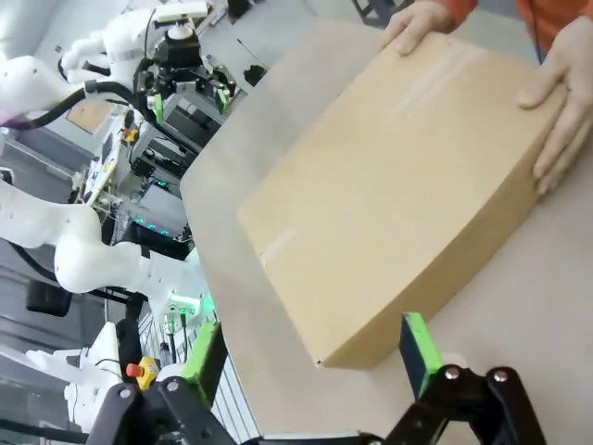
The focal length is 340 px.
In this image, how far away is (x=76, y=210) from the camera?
2.062 ft

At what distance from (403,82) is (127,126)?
227.7 centimetres

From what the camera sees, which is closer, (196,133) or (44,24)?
(196,133)

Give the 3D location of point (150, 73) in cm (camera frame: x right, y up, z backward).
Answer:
(-22.2, 23.7, -43.5)

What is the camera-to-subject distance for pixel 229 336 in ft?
1.705

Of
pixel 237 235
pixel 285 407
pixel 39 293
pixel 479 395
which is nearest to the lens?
pixel 479 395

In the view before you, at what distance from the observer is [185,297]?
0.780 meters

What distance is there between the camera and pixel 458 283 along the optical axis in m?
0.305

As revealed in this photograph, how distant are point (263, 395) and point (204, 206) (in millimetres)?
436

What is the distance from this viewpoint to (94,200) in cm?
192.1

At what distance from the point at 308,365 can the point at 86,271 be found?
477 millimetres

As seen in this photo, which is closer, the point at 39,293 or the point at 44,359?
the point at 44,359

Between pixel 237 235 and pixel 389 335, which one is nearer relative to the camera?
pixel 389 335

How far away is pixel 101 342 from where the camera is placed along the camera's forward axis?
0.953 meters

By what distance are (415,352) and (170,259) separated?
0.763 meters

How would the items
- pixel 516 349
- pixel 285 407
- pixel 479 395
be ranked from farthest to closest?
1. pixel 285 407
2. pixel 516 349
3. pixel 479 395

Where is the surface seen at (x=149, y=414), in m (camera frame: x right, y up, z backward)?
(-0.049, -0.061, -0.091)

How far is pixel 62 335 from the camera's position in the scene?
109.56 inches

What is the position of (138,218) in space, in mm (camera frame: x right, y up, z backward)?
(-1126, 85, -2198)

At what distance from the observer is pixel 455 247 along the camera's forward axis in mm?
256

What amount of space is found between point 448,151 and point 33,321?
3.748m

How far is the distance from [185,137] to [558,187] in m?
2.077

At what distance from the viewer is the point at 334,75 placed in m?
0.602
